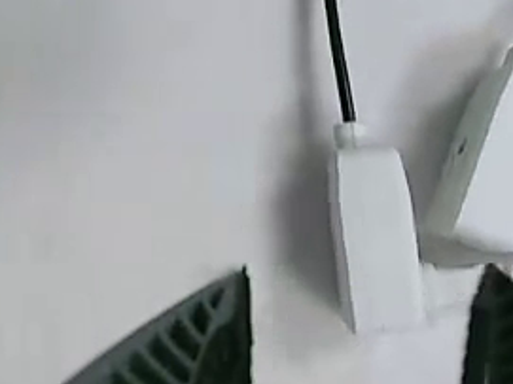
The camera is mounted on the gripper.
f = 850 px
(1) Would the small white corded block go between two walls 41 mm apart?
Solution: Yes.
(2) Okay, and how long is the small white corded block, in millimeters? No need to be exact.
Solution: 49 mm end to end.
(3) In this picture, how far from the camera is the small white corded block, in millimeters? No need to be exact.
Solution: Its depth is about 219 mm.
